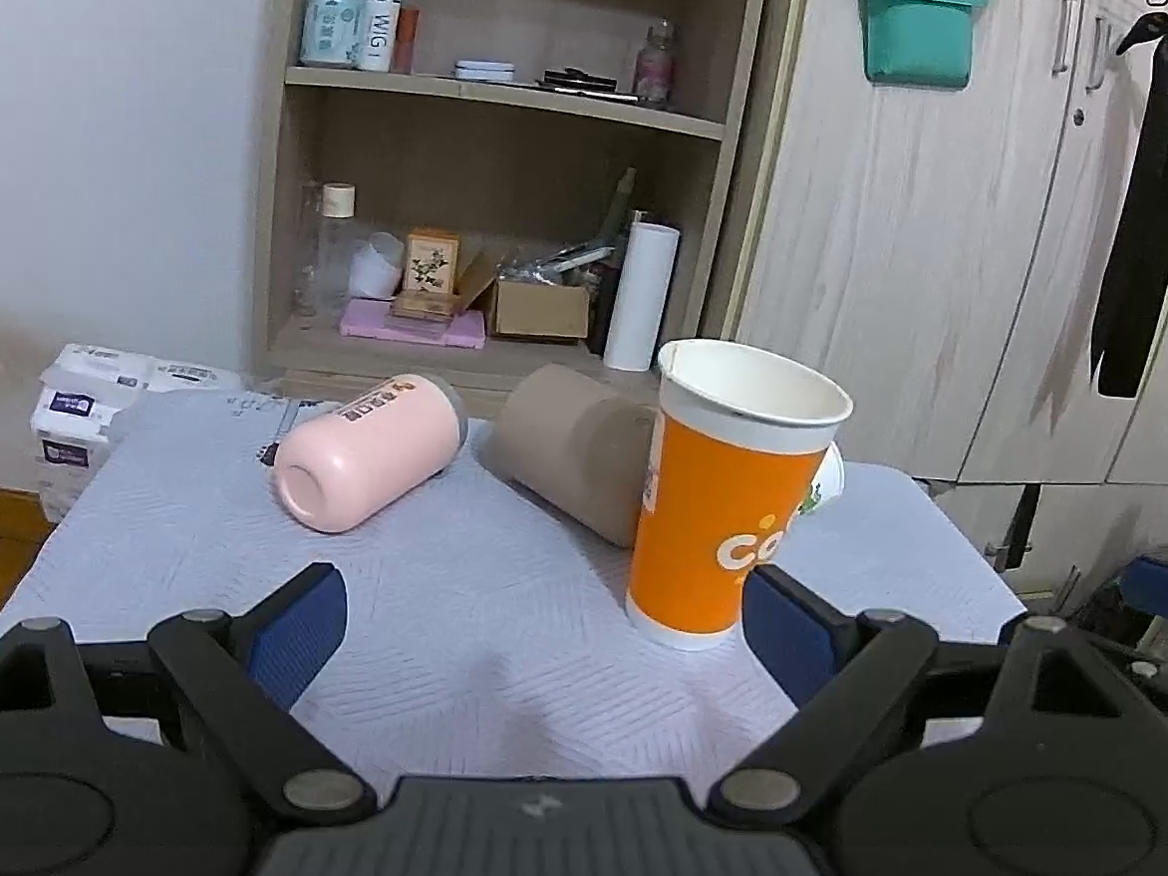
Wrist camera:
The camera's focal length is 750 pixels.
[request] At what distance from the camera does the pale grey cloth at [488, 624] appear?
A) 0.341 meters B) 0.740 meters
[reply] A) 0.341 meters
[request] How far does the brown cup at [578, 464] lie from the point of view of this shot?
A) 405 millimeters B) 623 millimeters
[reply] A) 405 millimeters
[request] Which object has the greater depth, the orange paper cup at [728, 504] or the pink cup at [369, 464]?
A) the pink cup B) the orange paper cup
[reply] A) the pink cup
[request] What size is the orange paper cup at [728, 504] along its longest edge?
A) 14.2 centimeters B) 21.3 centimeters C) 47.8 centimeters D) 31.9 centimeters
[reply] A) 14.2 centimeters
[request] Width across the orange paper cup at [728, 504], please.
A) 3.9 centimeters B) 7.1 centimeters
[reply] B) 7.1 centimeters
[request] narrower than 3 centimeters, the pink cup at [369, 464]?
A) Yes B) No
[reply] B) No
